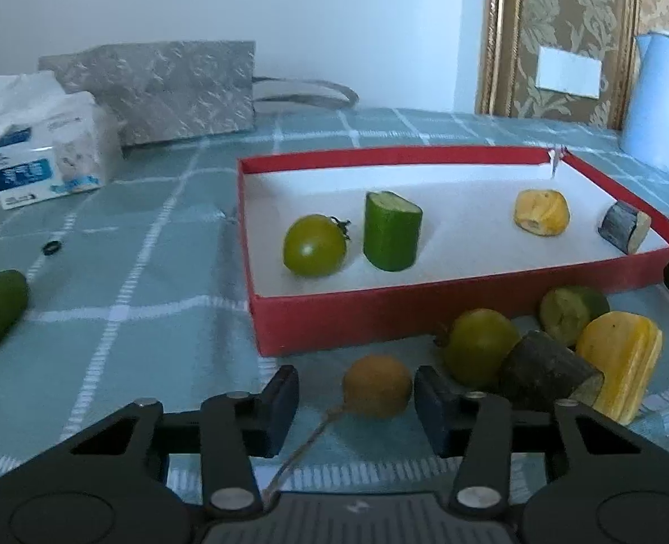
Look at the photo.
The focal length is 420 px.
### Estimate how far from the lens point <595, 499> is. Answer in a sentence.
In camera coordinates, point <595, 499> has a depth of 5.1 cm.

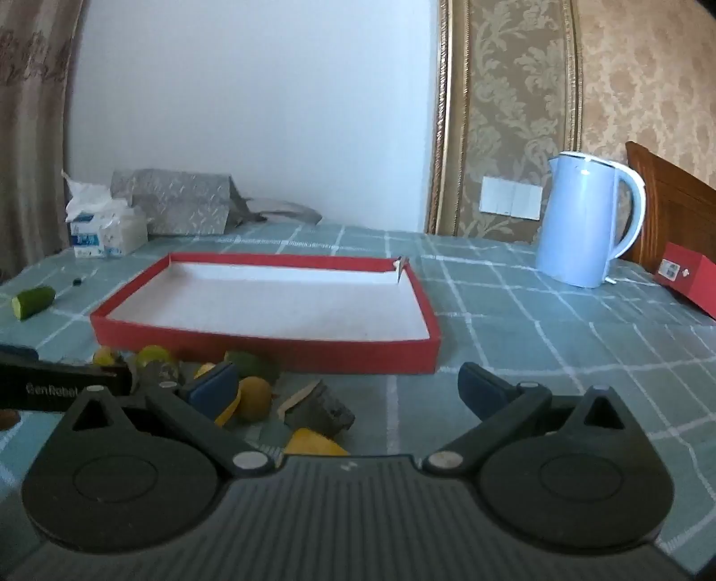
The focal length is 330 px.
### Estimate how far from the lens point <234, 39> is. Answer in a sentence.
In camera coordinates, point <234, 39> has a depth of 71.4 cm.

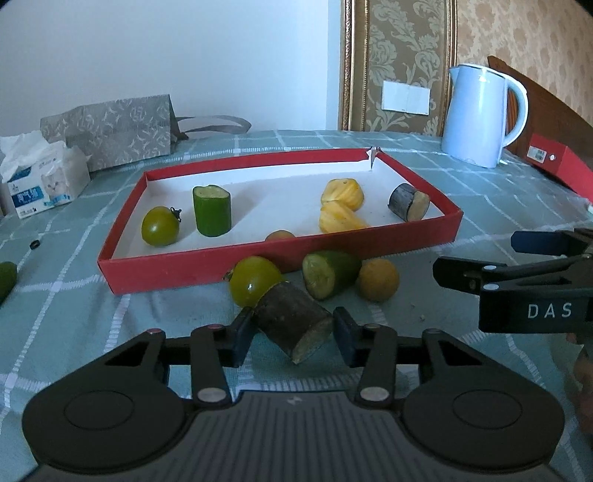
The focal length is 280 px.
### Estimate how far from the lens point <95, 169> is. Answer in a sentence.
In camera coordinates, point <95, 169> has a depth of 39.8 cm.

